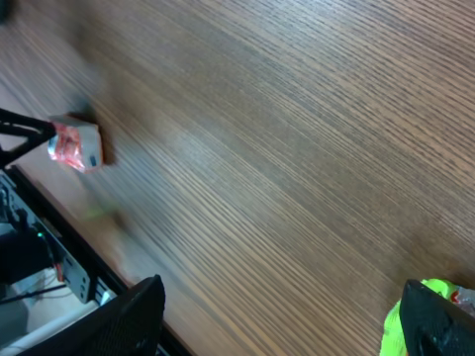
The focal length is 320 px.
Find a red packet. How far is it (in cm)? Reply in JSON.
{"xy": [75, 147], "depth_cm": 34.0}
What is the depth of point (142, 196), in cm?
34.5
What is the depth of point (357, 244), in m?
0.230
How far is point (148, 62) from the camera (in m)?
0.285
